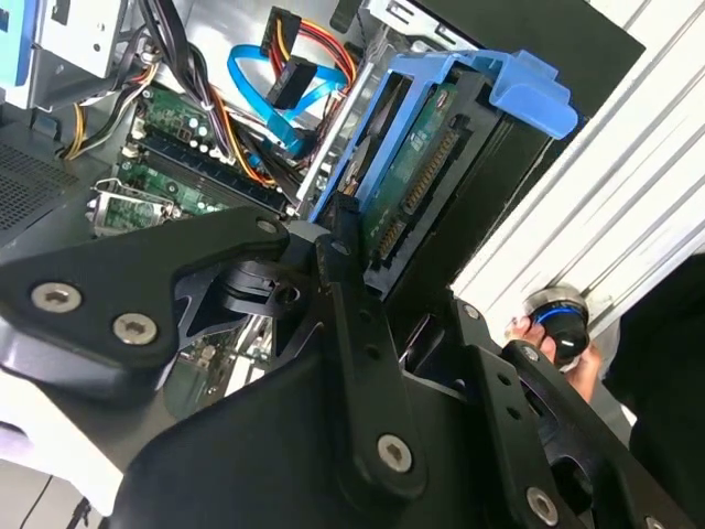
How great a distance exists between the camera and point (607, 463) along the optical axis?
89 mm

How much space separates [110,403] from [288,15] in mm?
206

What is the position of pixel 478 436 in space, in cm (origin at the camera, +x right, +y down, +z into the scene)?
(2.4, 3.2, 8.1)

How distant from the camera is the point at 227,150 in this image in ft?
1.142

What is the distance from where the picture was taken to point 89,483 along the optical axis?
0.061m

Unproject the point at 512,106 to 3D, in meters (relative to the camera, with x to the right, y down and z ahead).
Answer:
(0.037, -0.035, 0.098)

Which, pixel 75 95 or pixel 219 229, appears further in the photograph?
pixel 75 95

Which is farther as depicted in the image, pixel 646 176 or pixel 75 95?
pixel 646 176

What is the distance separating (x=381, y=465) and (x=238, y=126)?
0.308 m

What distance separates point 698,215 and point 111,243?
516 mm

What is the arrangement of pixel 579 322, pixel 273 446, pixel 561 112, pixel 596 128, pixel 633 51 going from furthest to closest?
pixel 579 322 → pixel 596 128 → pixel 633 51 → pixel 561 112 → pixel 273 446

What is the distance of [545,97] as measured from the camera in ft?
0.316

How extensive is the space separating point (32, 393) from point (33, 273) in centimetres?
1.8

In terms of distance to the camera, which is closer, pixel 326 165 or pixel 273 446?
pixel 273 446

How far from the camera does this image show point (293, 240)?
11.7 cm

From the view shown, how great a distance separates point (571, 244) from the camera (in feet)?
1.458

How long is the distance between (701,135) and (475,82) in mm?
398

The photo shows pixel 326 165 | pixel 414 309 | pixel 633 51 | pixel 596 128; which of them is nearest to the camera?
pixel 414 309

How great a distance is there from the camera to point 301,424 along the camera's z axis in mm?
69

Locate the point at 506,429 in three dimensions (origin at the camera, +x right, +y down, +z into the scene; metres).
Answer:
(0.028, 0.030, 0.078)

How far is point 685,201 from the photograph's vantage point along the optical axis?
0.414m

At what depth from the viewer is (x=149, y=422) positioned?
65mm
